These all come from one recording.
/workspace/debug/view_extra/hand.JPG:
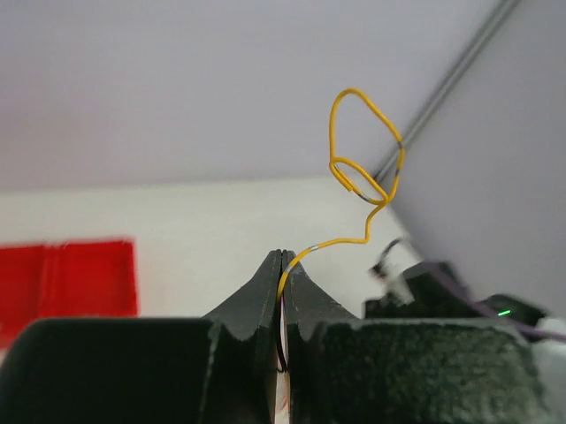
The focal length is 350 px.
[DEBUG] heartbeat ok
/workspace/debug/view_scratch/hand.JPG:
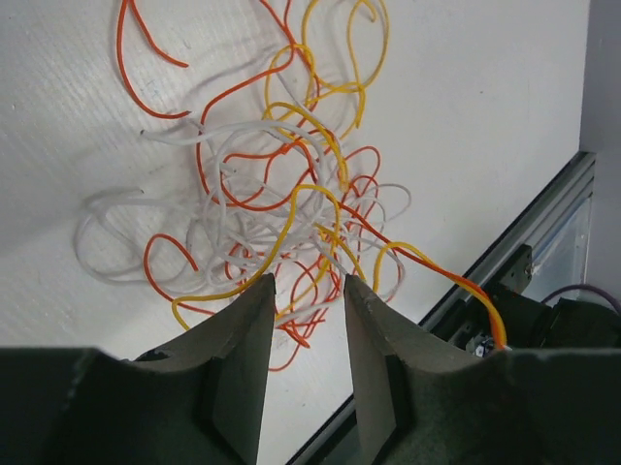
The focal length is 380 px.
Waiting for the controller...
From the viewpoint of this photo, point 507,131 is 392 millimetres away.
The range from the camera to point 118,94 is 169 millimetres.
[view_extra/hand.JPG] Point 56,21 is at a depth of 472 millimetres.
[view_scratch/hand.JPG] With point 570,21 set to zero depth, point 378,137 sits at -128 millimetres.
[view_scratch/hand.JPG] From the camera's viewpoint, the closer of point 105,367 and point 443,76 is point 105,367.
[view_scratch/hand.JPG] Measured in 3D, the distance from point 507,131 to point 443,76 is 132 millimetres.
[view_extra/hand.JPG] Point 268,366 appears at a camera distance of 61 millimetres.
